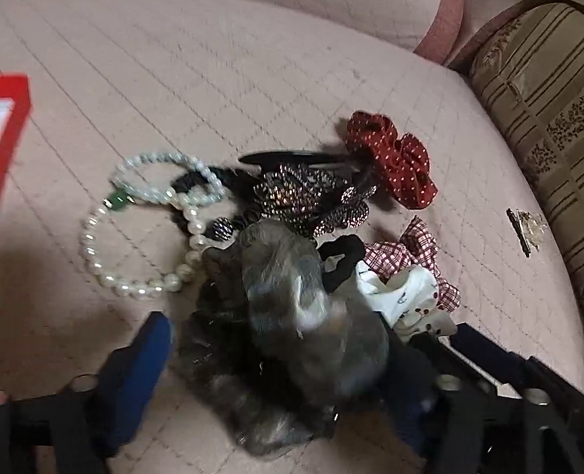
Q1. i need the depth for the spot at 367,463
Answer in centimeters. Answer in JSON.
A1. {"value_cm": 15.9}

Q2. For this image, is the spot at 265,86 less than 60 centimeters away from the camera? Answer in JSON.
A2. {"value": true}

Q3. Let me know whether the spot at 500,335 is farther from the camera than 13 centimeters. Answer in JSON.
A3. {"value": true}

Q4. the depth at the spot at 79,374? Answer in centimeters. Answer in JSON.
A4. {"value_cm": 12.3}

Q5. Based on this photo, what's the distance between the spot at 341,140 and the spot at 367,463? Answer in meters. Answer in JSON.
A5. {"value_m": 0.250}

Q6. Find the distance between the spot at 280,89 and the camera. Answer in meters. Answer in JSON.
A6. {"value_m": 0.277}

